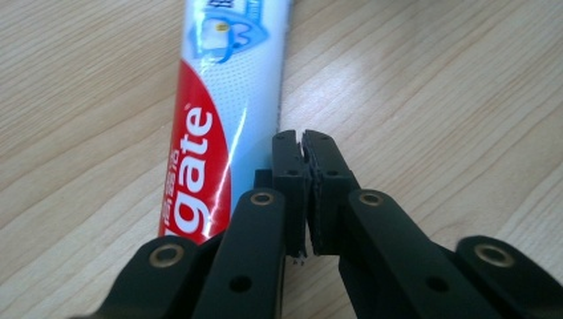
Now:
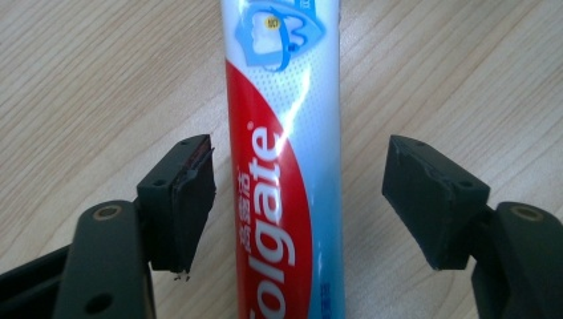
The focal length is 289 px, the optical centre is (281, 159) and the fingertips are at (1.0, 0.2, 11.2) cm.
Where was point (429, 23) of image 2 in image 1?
[373, 53]
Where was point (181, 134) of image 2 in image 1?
[133, 125]
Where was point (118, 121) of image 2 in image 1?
[76, 107]
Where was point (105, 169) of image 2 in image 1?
[49, 151]
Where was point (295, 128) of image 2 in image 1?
[228, 108]
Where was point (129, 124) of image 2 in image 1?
[86, 110]
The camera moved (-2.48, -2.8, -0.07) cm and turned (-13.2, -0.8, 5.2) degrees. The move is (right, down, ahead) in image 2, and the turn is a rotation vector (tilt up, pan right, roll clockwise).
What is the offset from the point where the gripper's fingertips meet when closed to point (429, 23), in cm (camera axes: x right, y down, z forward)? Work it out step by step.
Same point in image 1: (373, 53)
Lens distortion: small
Without the rotation = (373, 53) rotated by (13.2, 0.8, -5.2) degrees = (375, -42)
Disparity in y = -42 − 23 = -65 px
Pixels from centre = -42 − 159 = -201 px
Depth = (focal length × move down − pixels from centre × move ahead) ÷ disparity = (289 × (-2.8) − (-201) × (-0.07)) ÷ (-65) = (-809.2 − 14.07) ÷ (-65) = -823.27 ÷ (-65) = 12.7 cm
Right of the camera ≈ 6.6 cm
Down from the camera ≈ -6.1 cm
From the fingertips = (right, down, depth) − fingertips = (6.6, -6.1, 12.7) − (1.0, 0.2, 11.2) = (5.6, -6.3, 1.5) cm
Is that point where the fingertips would close? no
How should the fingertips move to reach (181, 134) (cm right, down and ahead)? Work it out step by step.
Same point in image 1: (133, 125)
Lens distortion: small
Without the rotation = (133, 125) rotated by (13.2, 0.8, -5.2) degrees = (125, 69)
Disparity in y = 69 − 134 = -65 px
Pixels from centre = 69 − 159 = -90 px
Depth = (focal length × move down − pixels from centre × move ahead) ÷ disparity = (289 × (-2.8) − (-90) × (-0.07)) ÷ (-65) = (-809.2 − 6.3) ÷ (-65) = -815.5 ÷ (-65) = 12.5 cm
Right of the camera = (x − centre x) × depth ÷ focal length = (181 − 281) × 12.5 ÷ 289 = -4.3 cm
Down from the camera = (y − centre y) × depth ÷ focal length = (134 − 159) × 12.5 ÷ 289 = -1.1 cm
From the fingertips = (right, down, depth) − fingertips = (-4.3, -1.1, 12.5) − (1.0, 0.2, 11.2) = (-5.3, -1.3, 1.3) cm
Is that point where the fingertips would close? no
